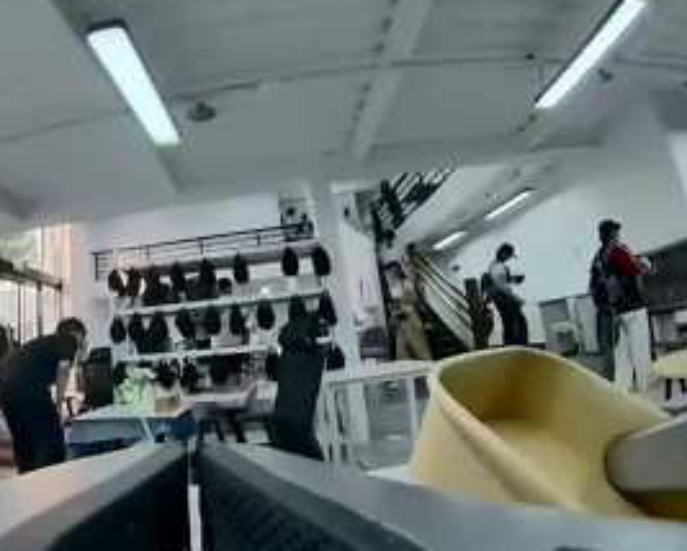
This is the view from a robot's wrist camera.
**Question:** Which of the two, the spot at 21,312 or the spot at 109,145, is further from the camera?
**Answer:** The spot at 21,312.

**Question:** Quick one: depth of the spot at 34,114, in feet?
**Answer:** 7.1 ft.

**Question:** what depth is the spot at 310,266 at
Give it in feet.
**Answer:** 11.7 ft.

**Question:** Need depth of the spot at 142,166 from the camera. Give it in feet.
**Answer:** 11.2 ft.

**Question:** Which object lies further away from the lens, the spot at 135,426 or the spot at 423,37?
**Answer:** The spot at 423,37.

